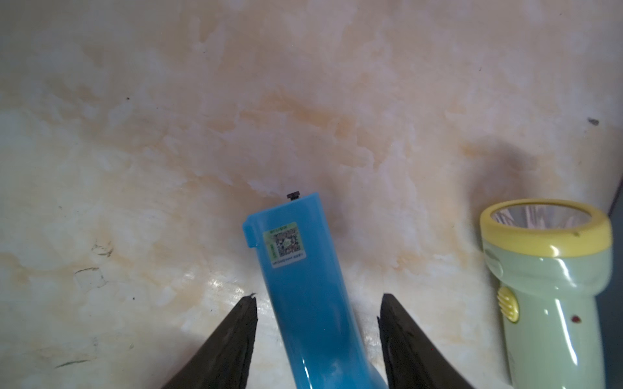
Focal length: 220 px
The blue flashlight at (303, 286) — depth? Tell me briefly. The range from the camera to the blue flashlight at (303, 286) is 3.6 inches.
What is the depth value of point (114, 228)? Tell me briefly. Point (114, 228) has a depth from the camera of 4.3 inches.
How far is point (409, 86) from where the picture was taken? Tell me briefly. From the lens, point (409, 86) is about 4.7 inches away.
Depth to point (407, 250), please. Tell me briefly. Measured from the camera, point (407, 250) is 5.0 inches away.
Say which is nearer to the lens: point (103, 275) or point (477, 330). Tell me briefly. Of point (103, 275) and point (477, 330), the one in front from the camera's view is point (103, 275).
